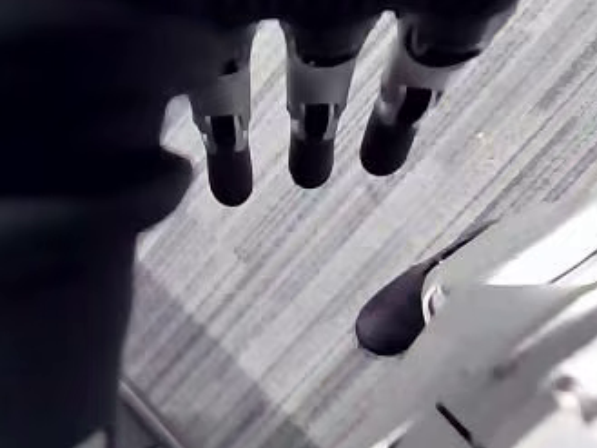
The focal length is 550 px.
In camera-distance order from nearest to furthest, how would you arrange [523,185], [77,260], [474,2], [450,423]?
[77,260] < [474,2] < [450,423] < [523,185]

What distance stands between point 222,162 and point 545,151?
0.49 metres

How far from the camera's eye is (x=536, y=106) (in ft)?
1.97

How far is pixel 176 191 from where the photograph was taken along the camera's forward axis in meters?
0.07

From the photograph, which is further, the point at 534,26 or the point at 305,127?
the point at 534,26

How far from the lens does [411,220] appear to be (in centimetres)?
60.4

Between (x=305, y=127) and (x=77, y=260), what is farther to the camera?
(x=305, y=127)

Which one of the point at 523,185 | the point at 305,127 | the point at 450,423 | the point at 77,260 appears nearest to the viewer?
the point at 77,260

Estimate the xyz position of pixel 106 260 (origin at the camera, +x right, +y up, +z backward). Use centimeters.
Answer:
(-2.3, -0.4, -6.4)

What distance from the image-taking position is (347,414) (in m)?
0.58

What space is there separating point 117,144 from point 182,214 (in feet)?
2.00

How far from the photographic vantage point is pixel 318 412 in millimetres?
589

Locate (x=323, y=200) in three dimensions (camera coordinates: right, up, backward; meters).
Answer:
(0.027, 0.025, -0.624)

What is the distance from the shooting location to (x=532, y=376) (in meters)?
0.13

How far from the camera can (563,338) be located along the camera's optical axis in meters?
0.13

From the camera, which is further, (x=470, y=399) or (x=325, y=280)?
(x=325, y=280)

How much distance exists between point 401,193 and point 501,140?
110 millimetres

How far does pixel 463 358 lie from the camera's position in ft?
0.66

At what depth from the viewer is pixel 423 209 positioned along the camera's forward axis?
0.60 m

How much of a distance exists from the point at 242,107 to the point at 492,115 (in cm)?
50.4

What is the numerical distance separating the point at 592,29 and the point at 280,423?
0.52m

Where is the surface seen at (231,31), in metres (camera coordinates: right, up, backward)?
(-0.009, 0.025, -0.074)

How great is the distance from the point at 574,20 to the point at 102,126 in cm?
65.1
